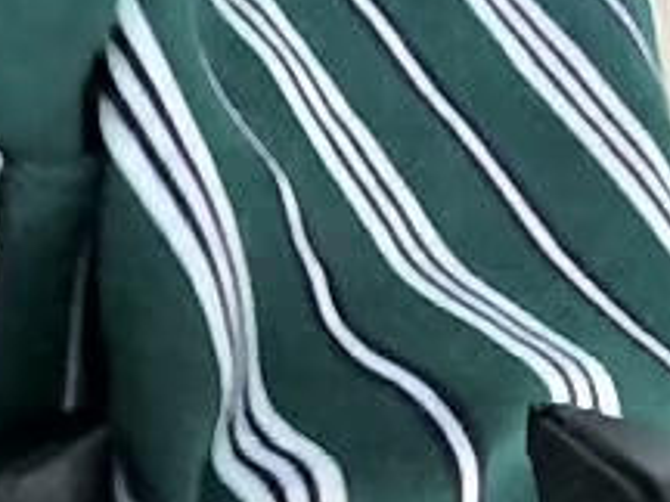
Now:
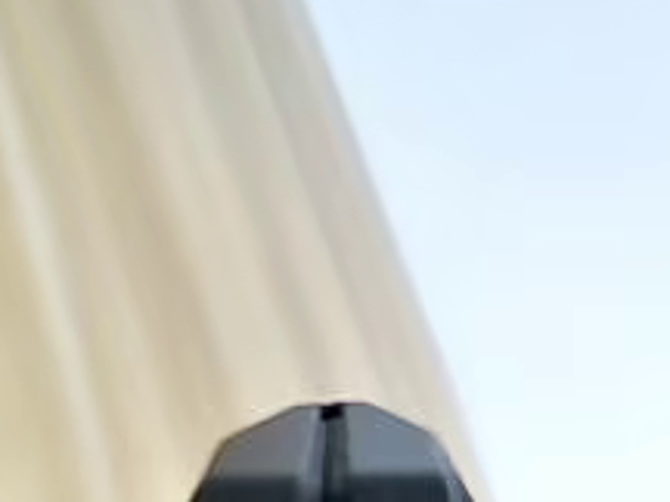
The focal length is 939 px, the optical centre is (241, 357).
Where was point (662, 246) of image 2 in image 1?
out of view
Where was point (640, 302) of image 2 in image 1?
out of view
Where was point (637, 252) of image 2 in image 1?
out of view
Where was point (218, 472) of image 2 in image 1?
on the gripper
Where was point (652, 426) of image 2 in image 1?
out of view
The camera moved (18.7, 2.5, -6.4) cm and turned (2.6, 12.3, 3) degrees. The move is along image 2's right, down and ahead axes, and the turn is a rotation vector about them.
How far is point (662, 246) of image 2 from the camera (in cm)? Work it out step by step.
Match in image 1: out of view, so can't triangulate
Estimated depth ≈ 60.4 cm
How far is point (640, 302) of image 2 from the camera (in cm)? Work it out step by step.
Match in image 1: out of view, so can't triangulate
Estimated depth ≈ 60.8 cm
